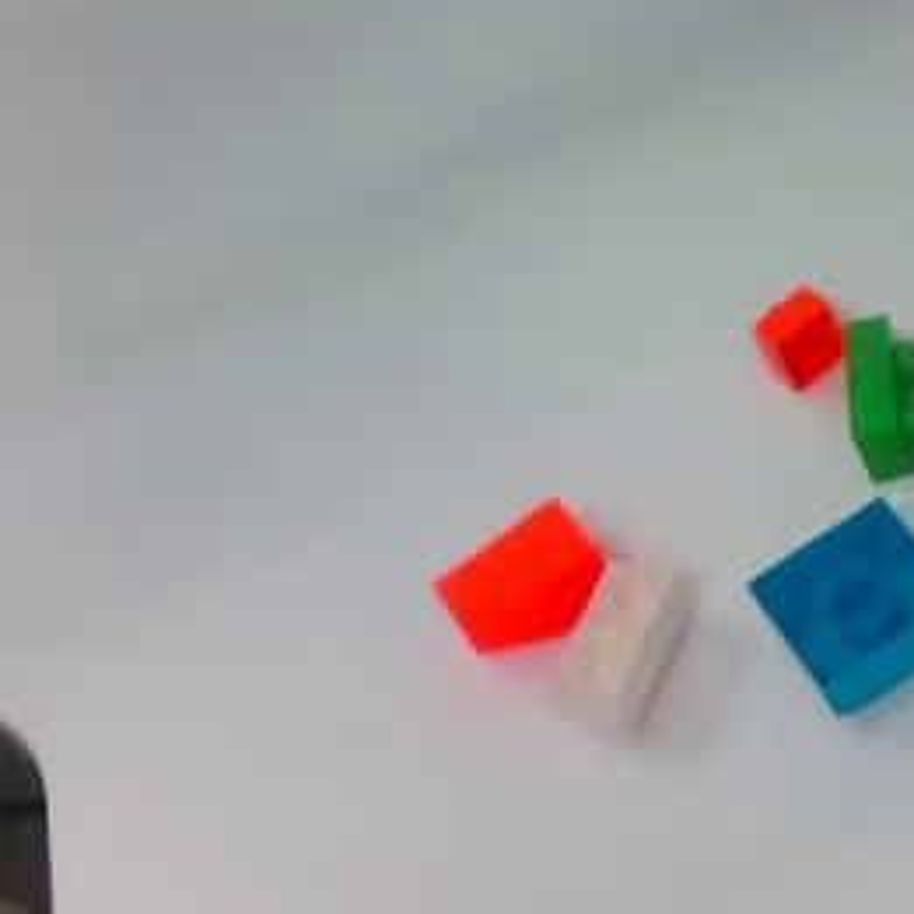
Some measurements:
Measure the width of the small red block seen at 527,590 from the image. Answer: The small red block seen at 527,590 is approximately 3.1 centimetres in width.
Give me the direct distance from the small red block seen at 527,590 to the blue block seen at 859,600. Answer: In the real scene, the small red block seen at 527,590 and the blue block seen at 859,600 are separated by 6.9 centimetres, point to point.
